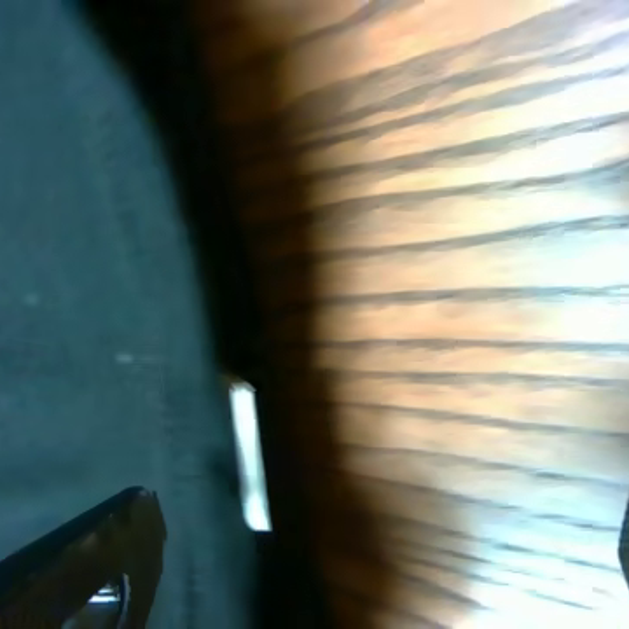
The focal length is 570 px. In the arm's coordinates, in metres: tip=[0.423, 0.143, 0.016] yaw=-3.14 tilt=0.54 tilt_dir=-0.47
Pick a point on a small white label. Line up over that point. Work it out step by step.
Small white label: at (248, 456)
Spot straight below the gripper: (448, 461)
Gap right in the picture ≈ -0.048 m
Gap up in the picture ≈ -0.008 m
Picture right, in the arm's axes = (cos(yaw), sin(yaw)) = (cos(-3.14), sin(-3.14)) = (-1.000, -0.002)
Picture up, in the arm's axes = (-sin(yaw), cos(yaw)) = (0.002, -1.000)
Move = gap right × picture right + gap up × picture up = -0.048 × (-1.000, -0.002) + (-0.008) × (0.002, -1.000) = (0.048, 0.008) m
Target = tip + move = (0.423, 0.143) + (0.048, 0.008) = (0.471, 0.151) m
Distance to move = √(0.048² + 0.008²) = 0.049 m
Lined up before the move (within 0.02 m)? 0.049 ≥ 0.02, so no
